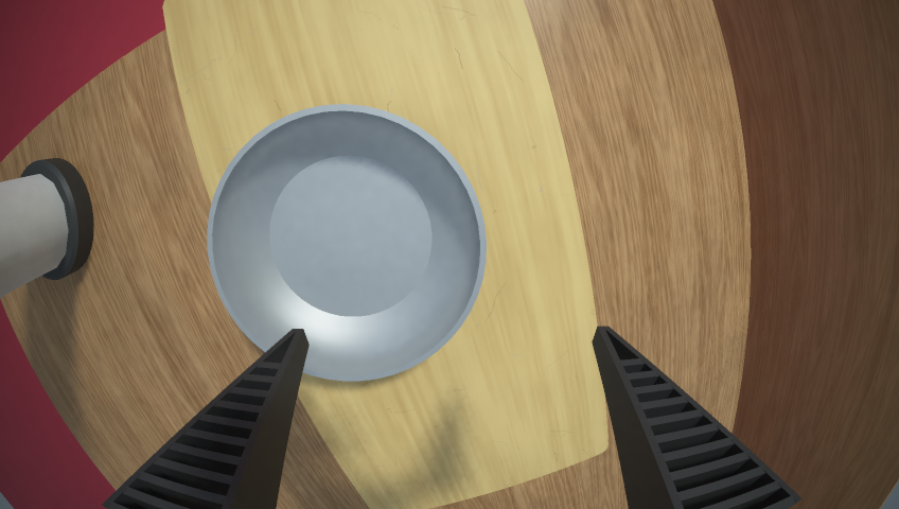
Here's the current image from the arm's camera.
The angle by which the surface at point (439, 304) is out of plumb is 40 degrees.
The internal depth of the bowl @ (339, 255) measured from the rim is 3.3 cm.
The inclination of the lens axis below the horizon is 73 degrees.
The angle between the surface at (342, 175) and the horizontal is 0 degrees.
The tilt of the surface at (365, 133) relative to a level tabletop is 45 degrees.
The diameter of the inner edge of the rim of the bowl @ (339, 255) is 14.0 cm.
